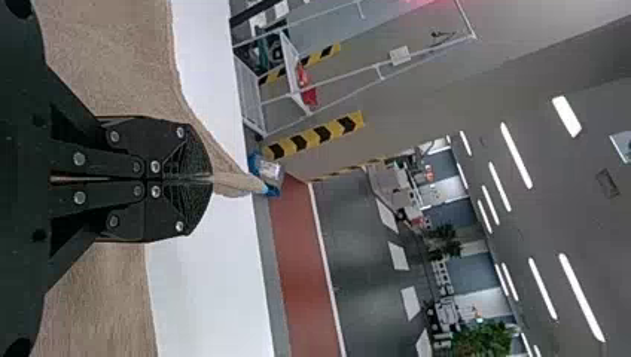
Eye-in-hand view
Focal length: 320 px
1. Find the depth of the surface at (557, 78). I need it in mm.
2184
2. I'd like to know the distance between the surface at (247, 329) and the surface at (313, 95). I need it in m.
1.908
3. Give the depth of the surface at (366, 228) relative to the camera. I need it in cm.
521.0
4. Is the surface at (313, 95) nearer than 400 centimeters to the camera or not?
Yes
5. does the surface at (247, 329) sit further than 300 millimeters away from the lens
Yes
